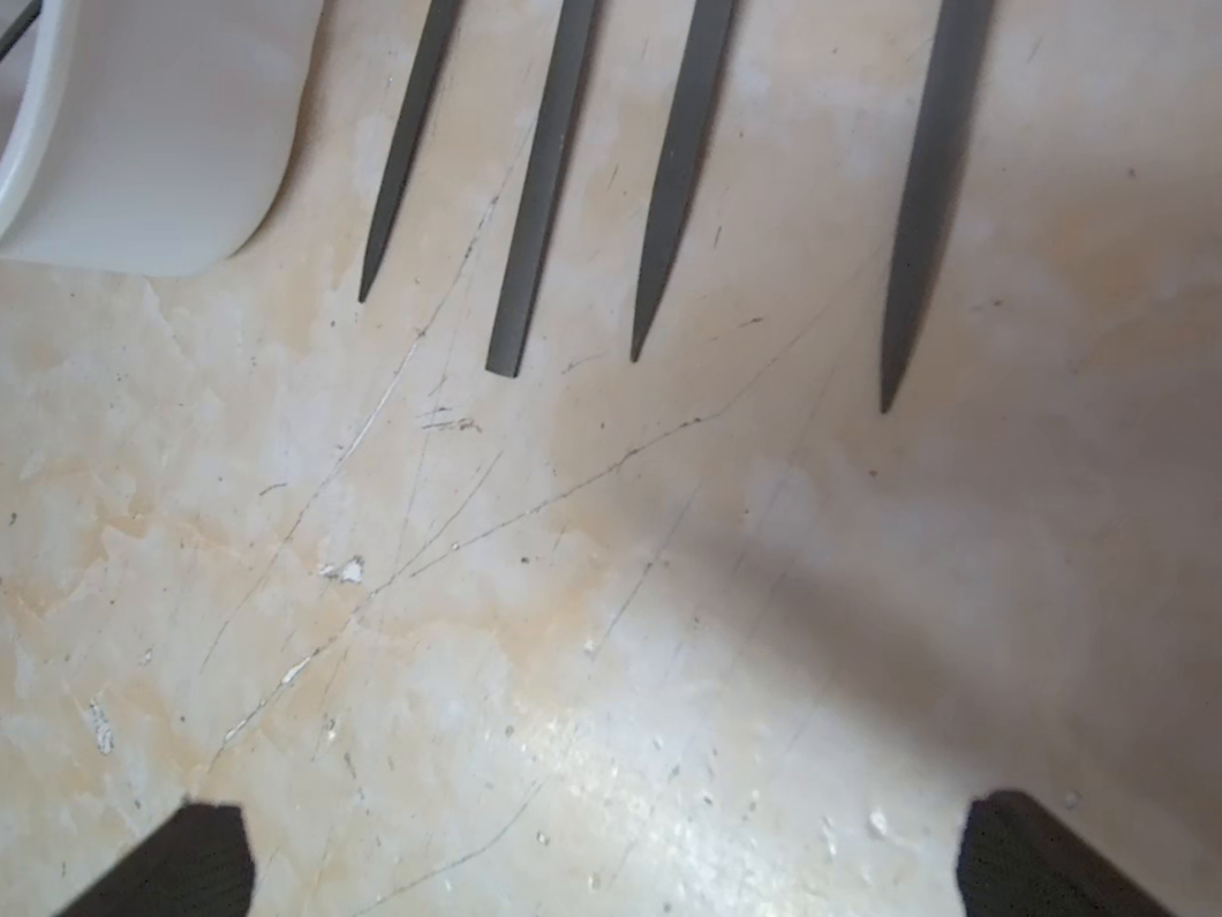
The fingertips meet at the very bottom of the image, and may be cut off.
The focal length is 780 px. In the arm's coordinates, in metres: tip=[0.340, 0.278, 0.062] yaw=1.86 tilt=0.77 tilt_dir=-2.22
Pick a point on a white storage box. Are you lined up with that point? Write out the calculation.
White storage box: pixel (114, 158)
Going straight down, the gripper lands at: (736, 759)
Gap right in the picture ≈ -0.121 m
Gap up in the picture ≈ 0.111 m
Picture right, in the arm's axes = (cos(yaw), sin(yaw)) = (cos(1.86), sin(1.86)) = (-0.285, 0.958)
Picture up, in the arm's axes = (-sin(yaw), cos(yaw)) = (-0.958, -0.285)
Move = gap right * picture right + gap up * picture up = -0.121 * (-0.285, 0.958) + 0.111 * (-0.958, -0.285) = (-0.072, -0.148) m
Target = tip + move = (0.340, 0.278) + (-0.072, -0.148) = (0.268, 0.130) m
Distance to move = sqrt((-0.072)^2 + (-0.148)^2) = 0.165 m
Lined up (within 0.02 m)? 0.165 >= 0.02, so no
